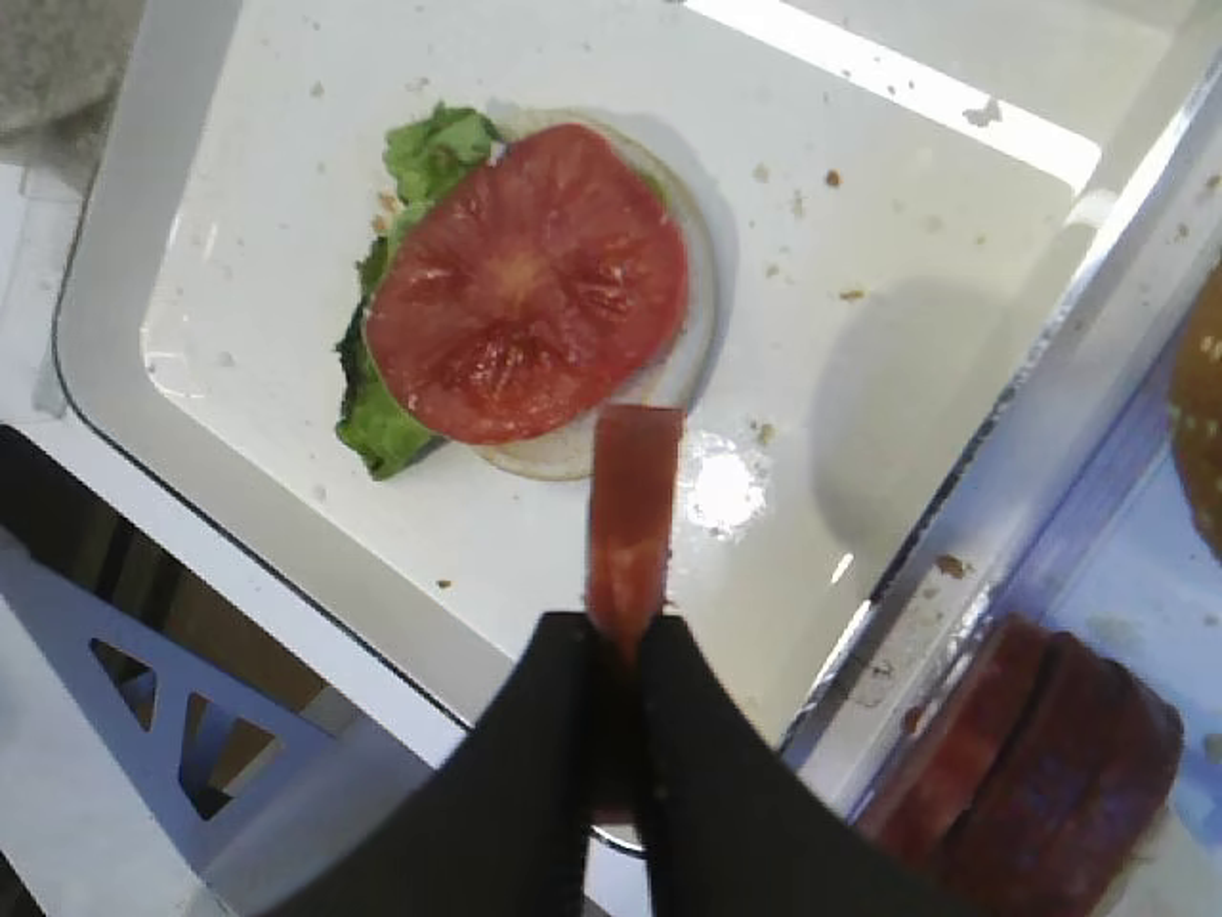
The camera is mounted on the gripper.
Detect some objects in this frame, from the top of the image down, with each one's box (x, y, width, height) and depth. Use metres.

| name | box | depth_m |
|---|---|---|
| white tray | [57, 0, 1165, 739] | 0.215 |
| green lettuce leaf | [336, 105, 162, 375] | 0.238 |
| white bread slice | [475, 109, 243, 371] | 0.227 |
| red tomato slice | [365, 124, 322, 319] | 0.220 |
| red tomato slice | [586, 405, 98, 256] | 0.121 |
| red tomato slice | [855, 617, 195, 250] | 0.165 |

